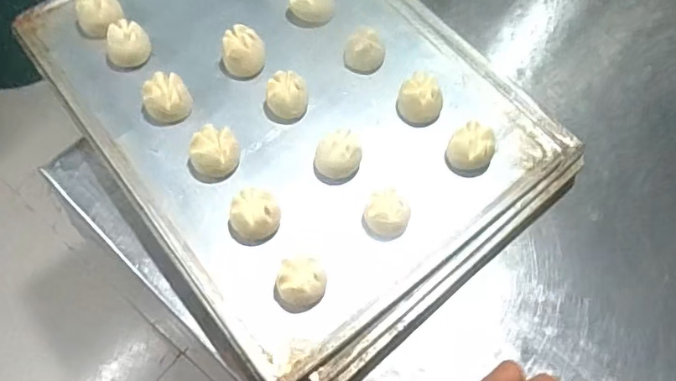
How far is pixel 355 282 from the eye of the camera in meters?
0.445

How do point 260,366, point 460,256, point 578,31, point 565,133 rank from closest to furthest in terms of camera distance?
1. point 260,366
2. point 460,256
3. point 565,133
4. point 578,31

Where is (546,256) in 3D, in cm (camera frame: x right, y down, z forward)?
(19.2, 6.1, 49.2)

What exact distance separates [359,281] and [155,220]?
18.1cm

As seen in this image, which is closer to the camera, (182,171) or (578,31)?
(182,171)

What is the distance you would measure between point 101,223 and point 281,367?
0.222 meters

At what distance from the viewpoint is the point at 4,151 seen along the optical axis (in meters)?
1.293

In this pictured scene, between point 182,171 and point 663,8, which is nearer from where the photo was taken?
point 182,171

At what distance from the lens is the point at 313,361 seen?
0.414 meters

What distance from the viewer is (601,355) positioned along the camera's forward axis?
457mm

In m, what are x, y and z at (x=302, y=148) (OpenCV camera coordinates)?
(-0.033, -0.038, 0.496)

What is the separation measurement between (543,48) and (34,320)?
1.224 meters

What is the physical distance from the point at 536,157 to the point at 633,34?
0.749 feet

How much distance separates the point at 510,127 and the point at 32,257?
1180mm

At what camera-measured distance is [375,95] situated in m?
0.514

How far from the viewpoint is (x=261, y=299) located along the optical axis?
0.436 meters

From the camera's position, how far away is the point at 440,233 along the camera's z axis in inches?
18.02

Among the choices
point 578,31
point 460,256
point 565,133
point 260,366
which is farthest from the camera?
point 578,31

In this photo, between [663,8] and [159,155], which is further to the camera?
[663,8]

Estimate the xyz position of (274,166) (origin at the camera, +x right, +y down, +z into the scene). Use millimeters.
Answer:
(-58, -22, 489)

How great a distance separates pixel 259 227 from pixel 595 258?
309 mm

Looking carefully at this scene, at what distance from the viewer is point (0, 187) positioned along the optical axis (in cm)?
126.6

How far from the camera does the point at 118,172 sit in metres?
0.475
